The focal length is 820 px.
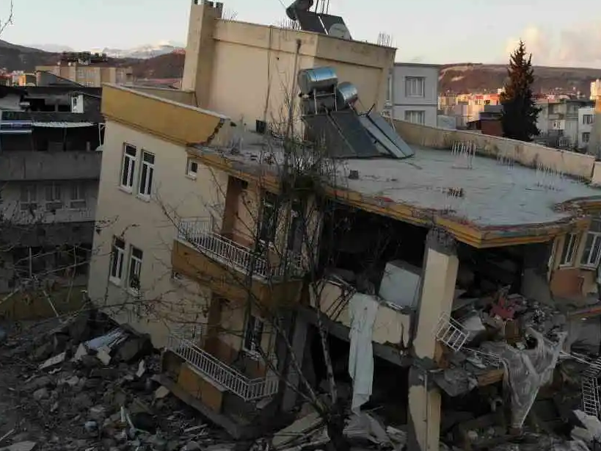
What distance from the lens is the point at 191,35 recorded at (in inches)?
909

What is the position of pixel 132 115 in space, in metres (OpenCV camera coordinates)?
(-3.99, -2.64, 20.16)

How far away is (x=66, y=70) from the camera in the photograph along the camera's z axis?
66.0 metres

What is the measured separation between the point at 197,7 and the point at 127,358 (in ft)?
32.2

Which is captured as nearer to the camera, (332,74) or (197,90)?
(332,74)

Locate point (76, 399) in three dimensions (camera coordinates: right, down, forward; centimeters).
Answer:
(-445, 348, 1726)

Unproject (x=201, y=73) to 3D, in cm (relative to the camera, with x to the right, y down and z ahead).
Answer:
(-270, -421, 2294)

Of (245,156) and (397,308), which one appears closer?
(397,308)

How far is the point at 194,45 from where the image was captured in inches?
906

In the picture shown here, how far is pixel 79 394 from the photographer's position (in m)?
17.5

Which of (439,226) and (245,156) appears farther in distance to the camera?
(245,156)

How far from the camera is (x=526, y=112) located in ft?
178

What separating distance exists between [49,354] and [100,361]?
1590mm

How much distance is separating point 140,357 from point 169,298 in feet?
5.06

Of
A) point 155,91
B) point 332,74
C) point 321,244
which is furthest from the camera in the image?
point 155,91

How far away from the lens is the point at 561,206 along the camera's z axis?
14.0 metres

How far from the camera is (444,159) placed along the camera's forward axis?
19722 mm

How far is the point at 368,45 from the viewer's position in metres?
22.0

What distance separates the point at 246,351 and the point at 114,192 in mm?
6768

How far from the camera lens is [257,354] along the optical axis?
1619cm

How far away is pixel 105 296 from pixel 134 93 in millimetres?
5058

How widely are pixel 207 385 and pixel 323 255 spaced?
3.37 m

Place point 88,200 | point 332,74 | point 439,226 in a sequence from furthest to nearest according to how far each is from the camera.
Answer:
point 88,200
point 332,74
point 439,226
